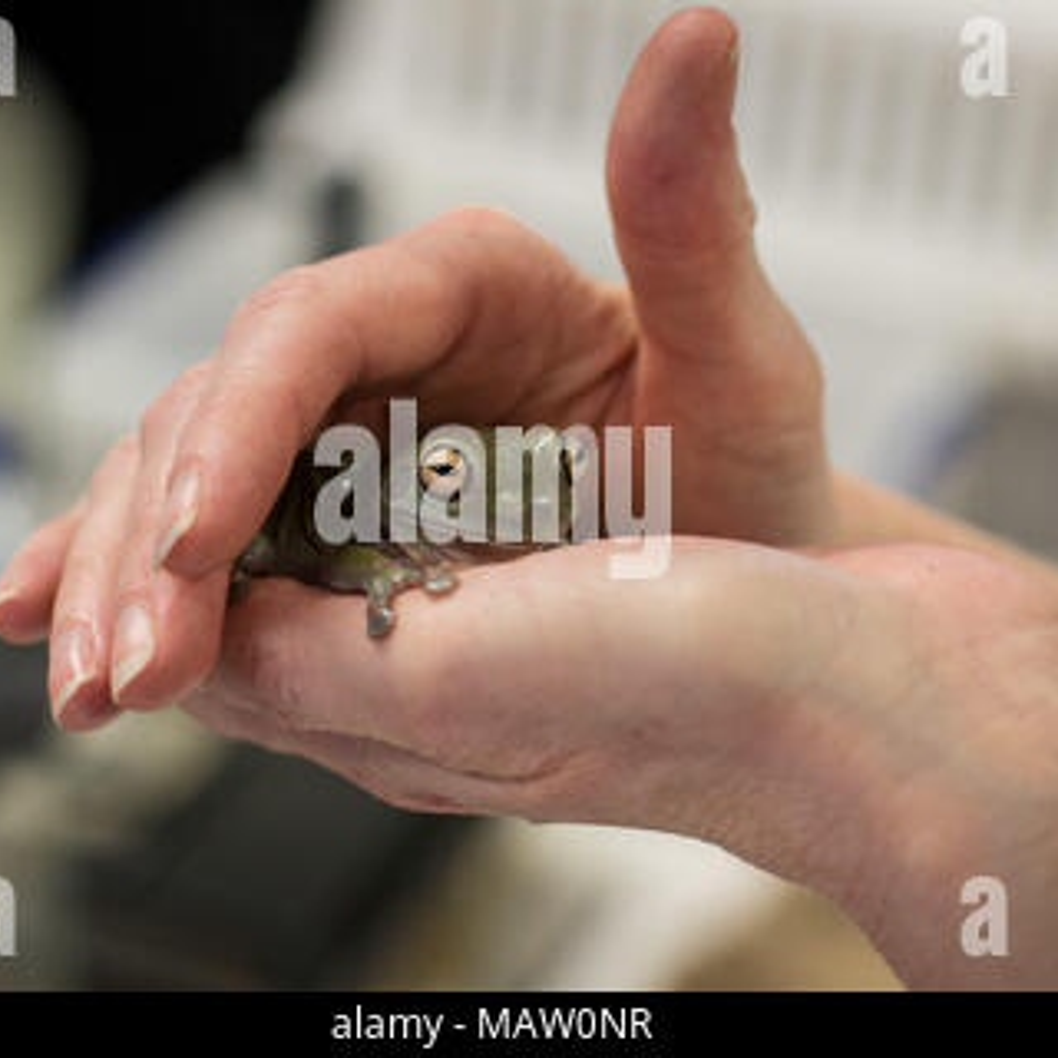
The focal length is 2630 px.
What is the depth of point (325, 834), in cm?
64.4
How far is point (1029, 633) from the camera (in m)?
0.443
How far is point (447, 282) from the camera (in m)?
0.486
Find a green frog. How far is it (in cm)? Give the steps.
Pixel: (421, 520)
Edge pixels: (236, 567), (576, 477)
Size in the image = sqrt((576 - 236)**2 + (567 - 477)**2) = 352 px
True size ~ 6.2 cm
Distance from the camera = focal length * true size / size in the image = 2630 * 6.2 / 352 = 46.3 cm
